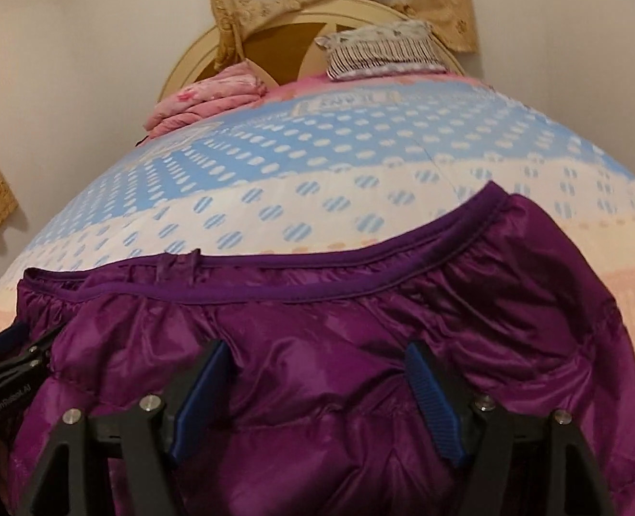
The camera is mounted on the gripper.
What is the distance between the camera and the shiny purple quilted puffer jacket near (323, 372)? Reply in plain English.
10.0 cm or so.
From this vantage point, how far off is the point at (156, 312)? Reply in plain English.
Maybe 13.8 cm.
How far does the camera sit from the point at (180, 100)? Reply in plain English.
Looks like 108.8 cm.
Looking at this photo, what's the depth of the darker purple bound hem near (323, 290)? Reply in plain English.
Roughly 13.3 cm from the viewpoint.
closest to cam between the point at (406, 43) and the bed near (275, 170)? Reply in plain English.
The nearer one is the bed near (275, 170).
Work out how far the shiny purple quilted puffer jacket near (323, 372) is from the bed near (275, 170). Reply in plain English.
It's about 35.3 cm.
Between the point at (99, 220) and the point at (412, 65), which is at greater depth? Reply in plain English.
The point at (412, 65), by depth.
